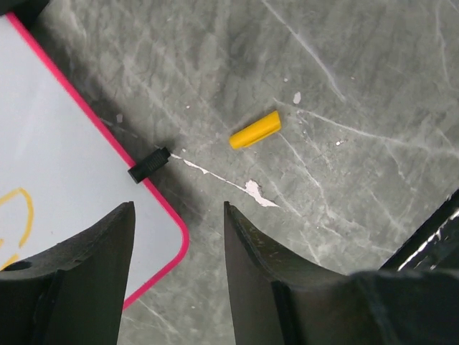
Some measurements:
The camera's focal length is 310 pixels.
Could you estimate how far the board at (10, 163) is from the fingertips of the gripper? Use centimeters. Roughly 15.0 centimeters.
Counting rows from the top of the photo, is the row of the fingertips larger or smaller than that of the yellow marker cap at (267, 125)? Larger.
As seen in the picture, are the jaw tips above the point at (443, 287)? Yes.
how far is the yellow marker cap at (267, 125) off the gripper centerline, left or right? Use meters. Right: 0.060 meters.
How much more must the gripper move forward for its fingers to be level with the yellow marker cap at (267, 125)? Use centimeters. Roughly 9.0 centimeters.
